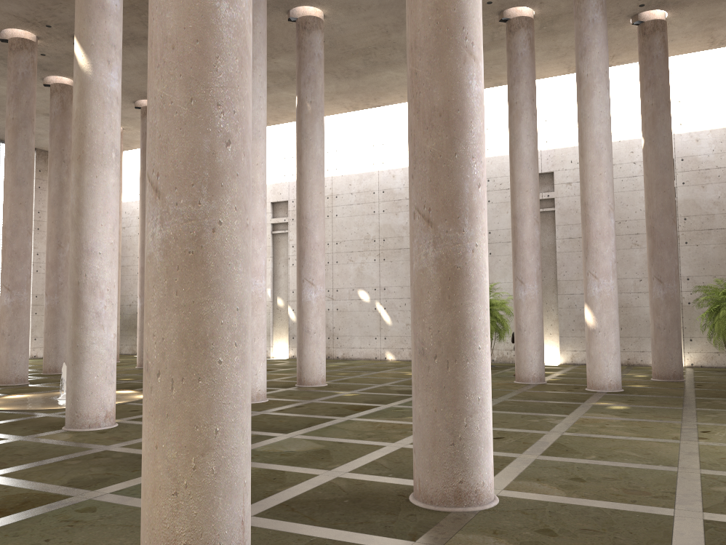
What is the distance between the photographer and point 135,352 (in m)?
34.0

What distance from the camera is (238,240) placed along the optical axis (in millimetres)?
4807

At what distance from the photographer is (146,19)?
18.6m

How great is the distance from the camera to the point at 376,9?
59.7ft

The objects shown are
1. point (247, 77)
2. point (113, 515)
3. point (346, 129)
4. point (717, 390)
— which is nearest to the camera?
point (247, 77)

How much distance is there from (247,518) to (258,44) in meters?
12.2

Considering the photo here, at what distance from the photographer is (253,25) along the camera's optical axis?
14652mm

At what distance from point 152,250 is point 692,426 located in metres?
9.40

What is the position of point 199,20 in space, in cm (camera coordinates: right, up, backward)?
(-120, 186, -474)

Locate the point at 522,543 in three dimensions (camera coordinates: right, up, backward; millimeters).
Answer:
(1280, -2175, -5180)

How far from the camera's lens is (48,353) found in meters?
22.3

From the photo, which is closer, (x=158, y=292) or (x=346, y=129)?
(x=158, y=292)

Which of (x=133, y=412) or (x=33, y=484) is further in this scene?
(x=133, y=412)

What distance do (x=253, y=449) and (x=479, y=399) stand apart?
13.4ft

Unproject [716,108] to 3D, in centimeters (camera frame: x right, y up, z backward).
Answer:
(1229, 571, -2239)

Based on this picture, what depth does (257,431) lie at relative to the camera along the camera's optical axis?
34.5 feet

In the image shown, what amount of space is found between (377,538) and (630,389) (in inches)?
487

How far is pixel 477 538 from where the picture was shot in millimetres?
5327

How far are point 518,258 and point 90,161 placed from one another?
11.4m

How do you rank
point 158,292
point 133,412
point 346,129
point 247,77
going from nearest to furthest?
1. point 158,292
2. point 247,77
3. point 133,412
4. point 346,129

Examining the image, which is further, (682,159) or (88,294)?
(682,159)

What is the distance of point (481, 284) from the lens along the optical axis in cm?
635

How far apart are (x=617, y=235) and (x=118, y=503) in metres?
21.1
